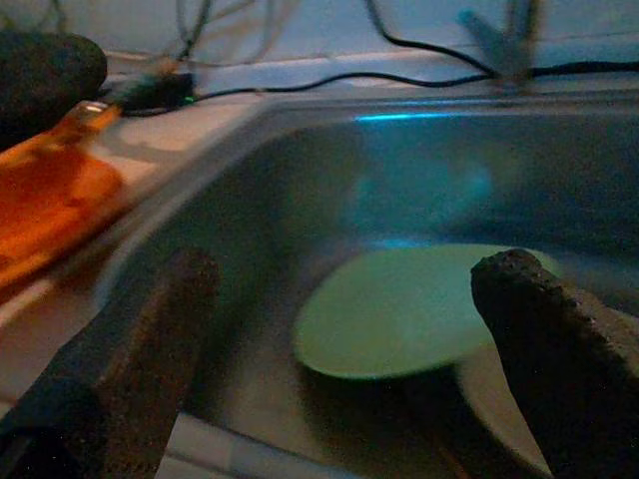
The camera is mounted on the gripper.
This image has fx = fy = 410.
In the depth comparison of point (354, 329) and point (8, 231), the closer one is point (8, 231).
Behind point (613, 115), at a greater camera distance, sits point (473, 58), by 0.080 m.
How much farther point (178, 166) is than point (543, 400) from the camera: 0.295 m.
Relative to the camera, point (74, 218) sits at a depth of 0.272 m.
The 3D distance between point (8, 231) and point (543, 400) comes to 0.298 m.
